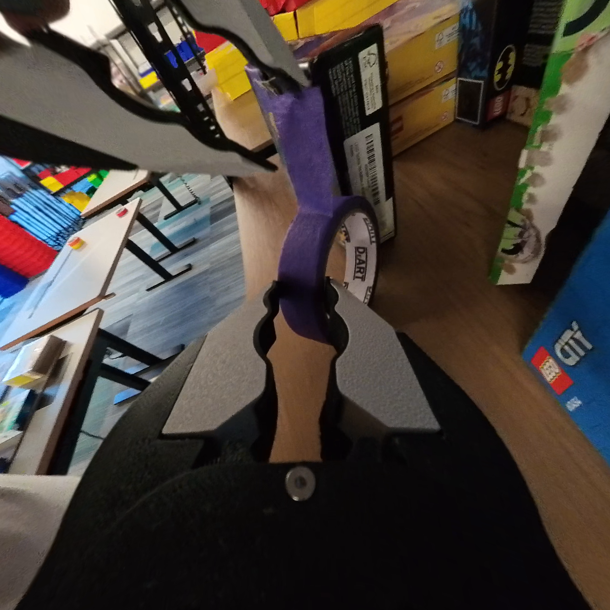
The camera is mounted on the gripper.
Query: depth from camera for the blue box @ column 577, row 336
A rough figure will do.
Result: 10 centimetres
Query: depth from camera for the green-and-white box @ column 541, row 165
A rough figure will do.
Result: 11 centimetres
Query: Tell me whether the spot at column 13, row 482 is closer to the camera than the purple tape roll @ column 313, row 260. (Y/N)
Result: N
